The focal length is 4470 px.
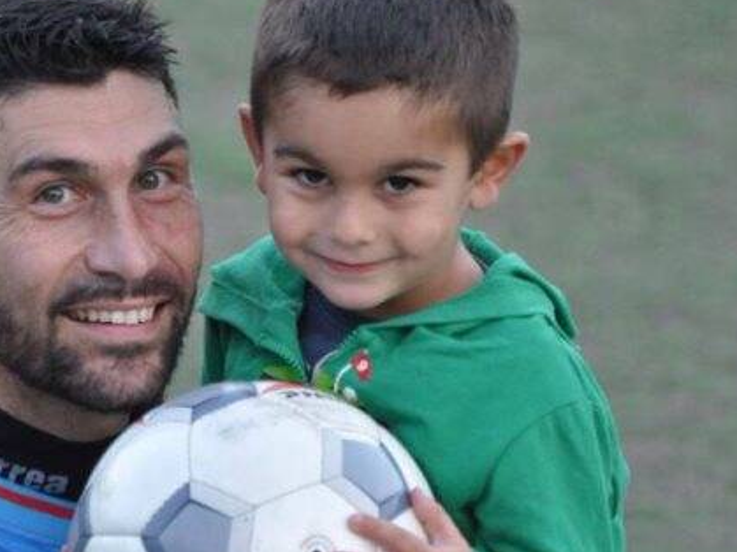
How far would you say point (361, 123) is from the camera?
6263 millimetres

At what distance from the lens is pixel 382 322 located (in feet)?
21.2

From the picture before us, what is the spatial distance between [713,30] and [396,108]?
43.7 ft

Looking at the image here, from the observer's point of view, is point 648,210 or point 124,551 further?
point 648,210

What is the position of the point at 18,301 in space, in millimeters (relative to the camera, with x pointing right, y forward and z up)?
(-517, 6592, -38)

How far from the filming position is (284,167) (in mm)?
6454

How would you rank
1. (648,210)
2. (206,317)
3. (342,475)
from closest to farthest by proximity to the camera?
(342,475), (206,317), (648,210)

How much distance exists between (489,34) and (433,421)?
2.20 feet

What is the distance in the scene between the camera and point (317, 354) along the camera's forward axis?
665 centimetres

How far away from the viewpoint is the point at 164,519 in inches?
230

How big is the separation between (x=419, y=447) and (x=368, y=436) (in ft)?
0.80

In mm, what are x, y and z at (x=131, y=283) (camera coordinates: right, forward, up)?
(-344, 6463, -11)

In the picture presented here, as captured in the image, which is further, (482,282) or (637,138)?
(637,138)

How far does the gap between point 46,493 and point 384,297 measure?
25.0 inches

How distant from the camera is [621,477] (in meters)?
6.49

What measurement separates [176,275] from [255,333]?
220mm

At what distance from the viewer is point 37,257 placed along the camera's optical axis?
6545 mm

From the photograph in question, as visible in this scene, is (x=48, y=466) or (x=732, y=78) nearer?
(x=48, y=466)

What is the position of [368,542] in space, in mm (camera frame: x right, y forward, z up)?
(0, 5666, -338)

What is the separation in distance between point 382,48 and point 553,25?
13.4m

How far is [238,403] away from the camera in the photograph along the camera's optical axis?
19.8 feet

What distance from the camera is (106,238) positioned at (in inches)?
258

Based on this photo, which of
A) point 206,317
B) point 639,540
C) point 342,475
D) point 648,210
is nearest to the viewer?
point 342,475
